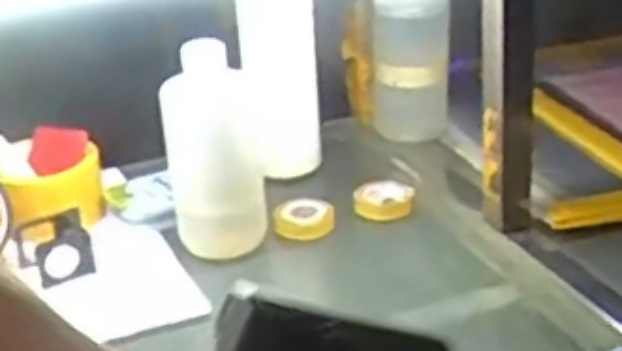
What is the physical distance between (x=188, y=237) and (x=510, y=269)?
27.1cm

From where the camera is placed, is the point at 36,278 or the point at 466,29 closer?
the point at 36,278

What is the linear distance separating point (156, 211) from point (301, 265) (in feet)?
0.447

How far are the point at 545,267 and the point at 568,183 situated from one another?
0.470 ft

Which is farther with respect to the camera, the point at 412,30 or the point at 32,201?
the point at 412,30

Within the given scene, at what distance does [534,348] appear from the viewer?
811 mm

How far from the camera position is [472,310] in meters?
0.860

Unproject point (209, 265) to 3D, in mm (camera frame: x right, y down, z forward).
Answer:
(-84, 75, 944)

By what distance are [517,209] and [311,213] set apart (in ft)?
0.600

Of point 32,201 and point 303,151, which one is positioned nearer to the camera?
point 32,201

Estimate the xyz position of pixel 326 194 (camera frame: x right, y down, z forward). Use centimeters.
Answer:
(1.4, 1.7, 104.0)

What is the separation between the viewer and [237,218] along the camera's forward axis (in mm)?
961

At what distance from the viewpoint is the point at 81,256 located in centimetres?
92.2

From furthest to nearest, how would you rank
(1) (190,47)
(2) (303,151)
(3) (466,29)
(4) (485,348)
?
(3) (466,29) > (2) (303,151) > (1) (190,47) > (4) (485,348)

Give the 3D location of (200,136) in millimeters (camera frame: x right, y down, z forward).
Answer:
(-92, -33, 952)

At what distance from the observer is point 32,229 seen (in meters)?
0.951

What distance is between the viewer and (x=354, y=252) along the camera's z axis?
0.974 m

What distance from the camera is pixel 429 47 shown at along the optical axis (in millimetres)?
1149

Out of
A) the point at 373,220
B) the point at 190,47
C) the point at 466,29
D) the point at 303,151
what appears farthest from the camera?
the point at 466,29

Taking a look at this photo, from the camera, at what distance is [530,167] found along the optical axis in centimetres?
104.2

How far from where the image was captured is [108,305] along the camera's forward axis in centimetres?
91.0

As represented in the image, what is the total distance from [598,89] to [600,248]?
40.4cm

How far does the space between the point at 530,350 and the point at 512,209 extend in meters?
0.217
